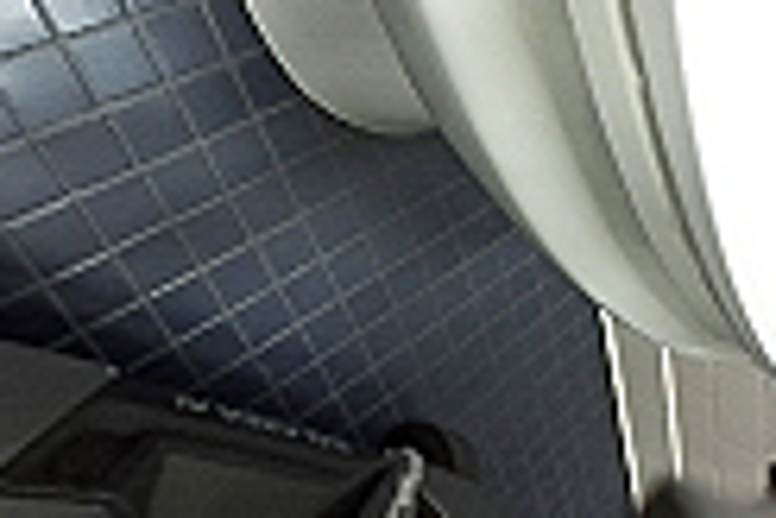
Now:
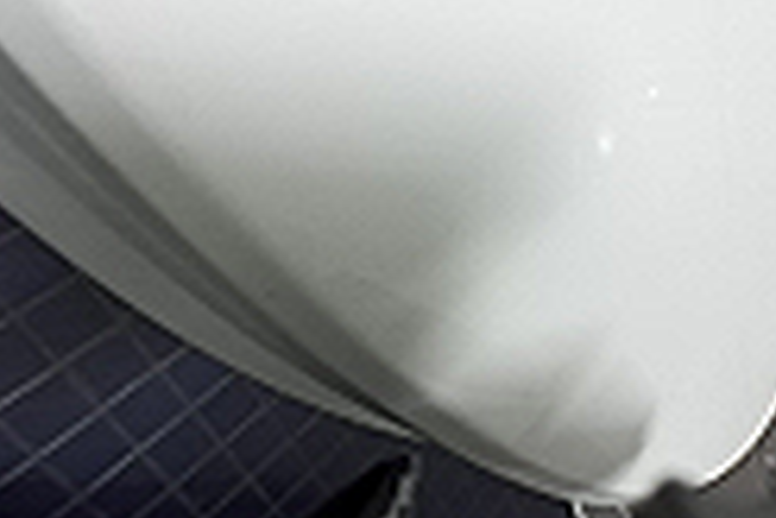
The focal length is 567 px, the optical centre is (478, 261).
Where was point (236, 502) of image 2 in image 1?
[361, 385]
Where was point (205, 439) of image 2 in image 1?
[346, 326]
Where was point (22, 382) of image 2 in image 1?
[226, 250]
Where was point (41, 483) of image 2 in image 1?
[228, 334]
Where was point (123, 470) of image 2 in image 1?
[284, 338]
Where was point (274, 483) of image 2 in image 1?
[391, 376]
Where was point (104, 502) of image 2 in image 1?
[268, 361]
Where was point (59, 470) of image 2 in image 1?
[242, 327]
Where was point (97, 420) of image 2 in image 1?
[273, 292]
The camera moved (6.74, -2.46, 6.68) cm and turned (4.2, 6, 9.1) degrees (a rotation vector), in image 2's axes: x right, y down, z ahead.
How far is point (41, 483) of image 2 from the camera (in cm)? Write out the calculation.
In image 1: (228, 334)
Lens distortion: small
Corrected for the turn = (228, 334) rotated by (-4.2, -6, -9.1) degrees = (169, 428)
Disparity in x = 169 - 41 = 128 px
Pixels from centre = 169 - 478 = -309 px
Depth = (focal length · move right - pixels from centre · move ahead) / disparity = (567 · 6.74 - (-309) · 6.68) / 128 = (3821.58 - (-2064.12)) / 128 = 5885.7 / 128 = 46.0 cm
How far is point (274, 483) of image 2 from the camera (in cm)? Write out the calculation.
In image 1: (391, 376)
Lens distortion: small
Corrected for the turn = (391, 376) rotated by (-4.2, -6, -9.1) degrees = (351, 440)
Disparity in x = 351 - 274 = 77 px
Pixels from centre = 351 - 478 = -127 px
Depth = (focal length · move right - pixels from centre · move ahead) / disparity = (567 · 6.74 - (-127) · 6.68) / 77 = (3821.58 - (-848.36)) / 77 = 4669.94 / 77 = 60.6 cm
